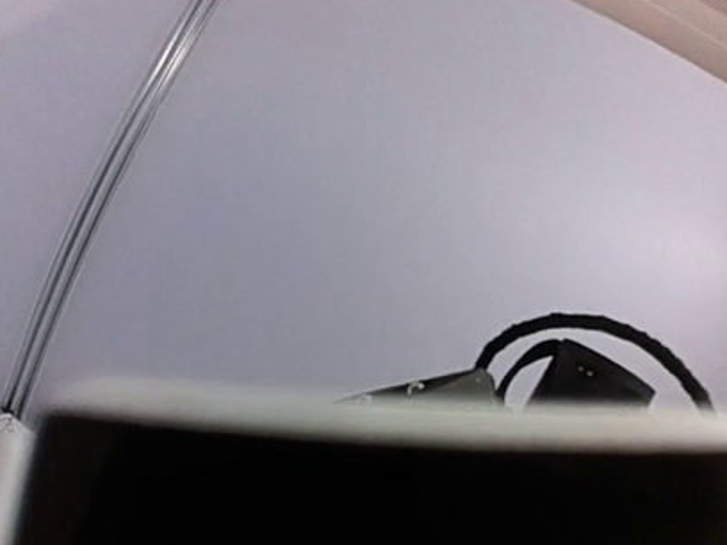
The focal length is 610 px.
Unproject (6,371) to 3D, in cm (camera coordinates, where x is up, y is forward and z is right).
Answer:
(-14.5, 82.3, -55.4)

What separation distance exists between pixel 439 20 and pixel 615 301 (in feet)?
1.480

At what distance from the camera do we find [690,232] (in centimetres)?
72.3

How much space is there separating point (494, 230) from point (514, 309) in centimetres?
10.3

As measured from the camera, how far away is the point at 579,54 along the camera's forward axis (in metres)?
0.764

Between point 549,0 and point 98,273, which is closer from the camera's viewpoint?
point 549,0

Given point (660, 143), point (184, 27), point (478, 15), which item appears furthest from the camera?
point (184, 27)

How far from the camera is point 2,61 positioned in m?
0.578

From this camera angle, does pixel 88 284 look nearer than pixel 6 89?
No

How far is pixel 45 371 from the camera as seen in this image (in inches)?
34.17

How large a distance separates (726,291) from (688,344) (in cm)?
9.0

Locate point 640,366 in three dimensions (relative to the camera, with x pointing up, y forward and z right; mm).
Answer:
(-117, 722, 357)

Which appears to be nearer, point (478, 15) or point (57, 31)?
point (57, 31)

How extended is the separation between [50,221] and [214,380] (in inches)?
13.04

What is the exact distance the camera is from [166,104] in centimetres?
86.1

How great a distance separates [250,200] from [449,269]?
288 mm

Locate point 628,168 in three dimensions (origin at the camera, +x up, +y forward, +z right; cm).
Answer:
(14.1, 74.3, 34.7)

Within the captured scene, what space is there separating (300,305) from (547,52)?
483mm

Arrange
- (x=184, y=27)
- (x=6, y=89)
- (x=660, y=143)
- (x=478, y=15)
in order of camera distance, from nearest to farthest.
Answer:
(x=6, y=89) → (x=660, y=143) → (x=478, y=15) → (x=184, y=27)

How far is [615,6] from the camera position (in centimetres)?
191.1

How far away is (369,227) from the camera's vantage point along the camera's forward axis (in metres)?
0.795

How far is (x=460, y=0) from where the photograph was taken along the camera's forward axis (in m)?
0.798

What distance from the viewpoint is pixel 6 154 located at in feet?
2.135
